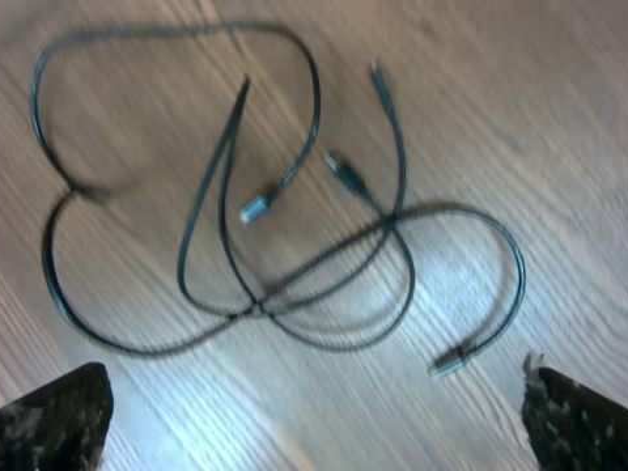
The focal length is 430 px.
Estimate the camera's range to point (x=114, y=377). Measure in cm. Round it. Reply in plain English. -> From the look of it, point (x=114, y=377) is 36cm from the camera.
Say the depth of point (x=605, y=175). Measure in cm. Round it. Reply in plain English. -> In camera coordinates, point (x=605, y=175) has a depth of 32cm.
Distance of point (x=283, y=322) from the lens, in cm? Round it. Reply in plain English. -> The camera is separated from point (x=283, y=322) by 35cm.
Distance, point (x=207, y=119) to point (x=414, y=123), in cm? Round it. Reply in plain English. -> Point (x=207, y=119) and point (x=414, y=123) are 16cm apart.
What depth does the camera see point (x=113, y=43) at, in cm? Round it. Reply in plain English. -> The estimated depth of point (x=113, y=43) from the camera is 35cm.
